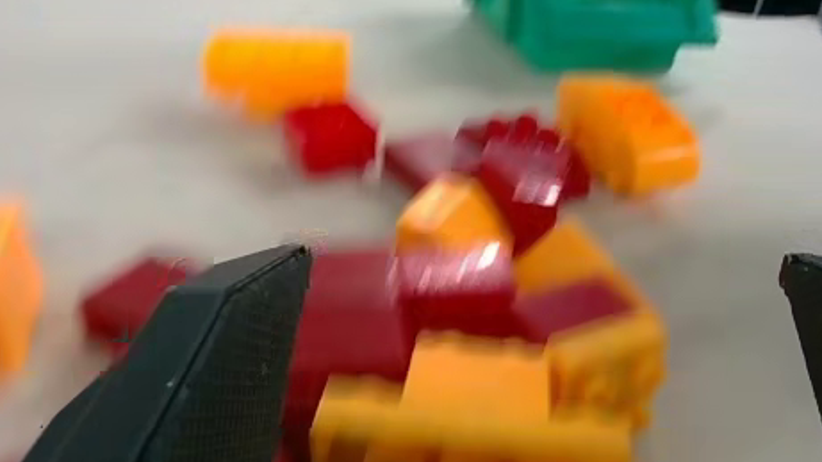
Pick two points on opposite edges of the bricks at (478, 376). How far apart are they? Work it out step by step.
Actual size: about 3.2 cm
Edge pixels: (408, 369), (550, 384)
Size in the image = sqrt((550 - 408)^2 + (384 - 369)^2) = 143 px
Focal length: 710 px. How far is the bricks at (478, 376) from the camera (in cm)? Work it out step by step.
Depth = focal length * actual size / size in the image = 710 * 3.2 / 143 = 15.9 cm
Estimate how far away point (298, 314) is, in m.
0.099
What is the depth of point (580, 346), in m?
0.171
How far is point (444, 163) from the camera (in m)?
0.295
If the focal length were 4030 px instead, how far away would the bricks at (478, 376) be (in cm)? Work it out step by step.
Depth = focal length * actual size / size in the image = 4030 * 3.2 / 143 = 90.2 cm
